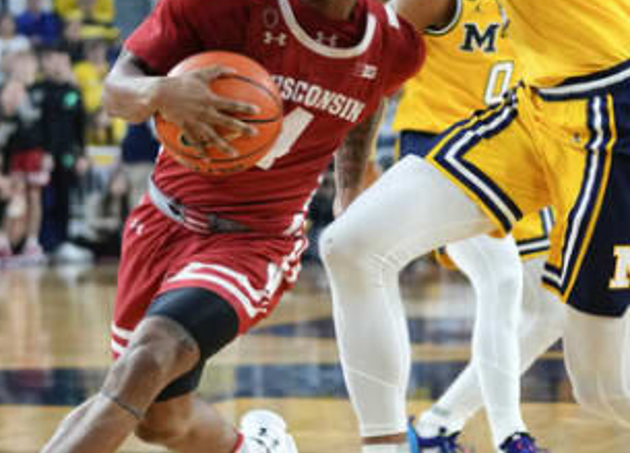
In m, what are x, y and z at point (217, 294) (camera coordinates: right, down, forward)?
(-0.23, 0.16, 5.03)

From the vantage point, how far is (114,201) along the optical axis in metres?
18.9

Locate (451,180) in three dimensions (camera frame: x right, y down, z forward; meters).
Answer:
(0.34, -0.11, 5.27)

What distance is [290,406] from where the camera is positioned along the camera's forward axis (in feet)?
27.5

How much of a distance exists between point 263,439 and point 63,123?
12.9m

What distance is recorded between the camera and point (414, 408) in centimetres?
822

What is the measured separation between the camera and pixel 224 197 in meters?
5.32

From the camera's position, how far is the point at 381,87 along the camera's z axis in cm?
543

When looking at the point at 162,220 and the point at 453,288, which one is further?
the point at 453,288

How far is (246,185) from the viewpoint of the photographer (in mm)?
5321

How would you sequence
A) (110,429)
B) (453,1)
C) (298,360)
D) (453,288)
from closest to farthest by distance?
(110,429)
(453,1)
(298,360)
(453,288)

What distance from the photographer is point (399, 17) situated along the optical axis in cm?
575

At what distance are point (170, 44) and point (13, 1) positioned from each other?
49.2 ft

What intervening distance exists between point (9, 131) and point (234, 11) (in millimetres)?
13110

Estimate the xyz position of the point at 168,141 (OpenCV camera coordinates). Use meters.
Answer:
(-0.34, -0.20, 4.89)

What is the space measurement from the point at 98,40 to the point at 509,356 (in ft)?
43.2

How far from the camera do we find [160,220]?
535 centimetres

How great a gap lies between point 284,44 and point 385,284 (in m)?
0.65

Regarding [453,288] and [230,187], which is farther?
[453,288]

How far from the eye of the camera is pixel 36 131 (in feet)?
59.6

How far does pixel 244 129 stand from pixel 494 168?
2.50 ft

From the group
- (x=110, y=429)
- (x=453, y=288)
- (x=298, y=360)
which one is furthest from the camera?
(x=453, y=288)

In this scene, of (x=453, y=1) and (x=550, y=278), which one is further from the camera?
(x=453, y=1)
